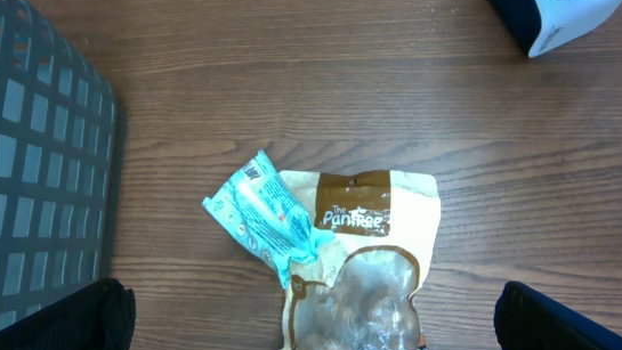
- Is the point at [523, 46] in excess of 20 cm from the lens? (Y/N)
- Y
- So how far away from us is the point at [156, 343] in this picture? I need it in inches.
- About 14 in.
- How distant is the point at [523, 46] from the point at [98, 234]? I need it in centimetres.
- Estimated: 45 cm.
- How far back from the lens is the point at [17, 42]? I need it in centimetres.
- Roughly 23 cm from the viewpoint.
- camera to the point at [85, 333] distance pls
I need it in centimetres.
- About 8 cm from the camera.
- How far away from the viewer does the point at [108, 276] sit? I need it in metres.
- I'd estimate 0.37 m.
